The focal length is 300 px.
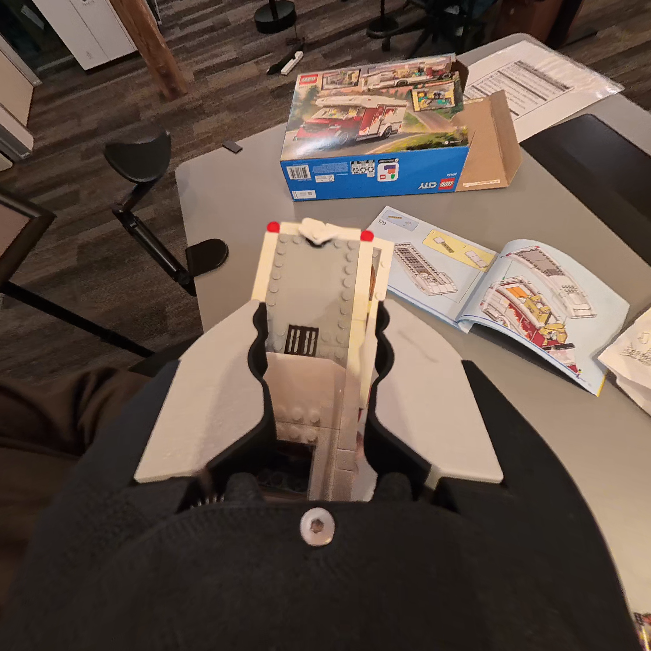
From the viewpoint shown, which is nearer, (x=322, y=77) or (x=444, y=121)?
(x=444, y=121)

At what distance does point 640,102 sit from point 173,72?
3.04 metres

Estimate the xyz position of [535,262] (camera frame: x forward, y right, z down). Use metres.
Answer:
(0.342, 0.242, -0.072)

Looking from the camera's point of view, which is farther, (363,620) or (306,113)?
(306,113)

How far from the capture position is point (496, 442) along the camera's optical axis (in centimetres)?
6.8

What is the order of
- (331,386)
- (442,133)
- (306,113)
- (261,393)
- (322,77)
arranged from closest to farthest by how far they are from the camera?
(261,393), (331,386), (442,133), (306,113), (322,77)

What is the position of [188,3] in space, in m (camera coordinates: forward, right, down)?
(3.125, -1.466, -3.442)

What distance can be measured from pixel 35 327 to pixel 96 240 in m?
0.59

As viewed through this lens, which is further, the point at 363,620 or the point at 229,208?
the point at 229,208

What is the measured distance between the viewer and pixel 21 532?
9.70 inches

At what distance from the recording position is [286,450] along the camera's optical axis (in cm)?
15.1

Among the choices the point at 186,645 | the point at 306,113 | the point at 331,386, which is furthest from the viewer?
the point at 306,113

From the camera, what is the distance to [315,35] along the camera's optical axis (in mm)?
2435

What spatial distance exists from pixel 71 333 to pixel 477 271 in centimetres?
191.2

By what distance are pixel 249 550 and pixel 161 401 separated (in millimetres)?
46

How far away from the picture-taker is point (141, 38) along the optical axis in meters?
2.03

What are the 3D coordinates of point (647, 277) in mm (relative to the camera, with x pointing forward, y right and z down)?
(361, 391, -59)

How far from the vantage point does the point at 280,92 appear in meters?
2.16

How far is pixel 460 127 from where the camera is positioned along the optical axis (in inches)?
15.83

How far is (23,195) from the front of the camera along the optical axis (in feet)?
7.00

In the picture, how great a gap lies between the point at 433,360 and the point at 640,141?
2.070 ft

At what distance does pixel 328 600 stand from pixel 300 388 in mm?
95

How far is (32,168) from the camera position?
2.26 meters
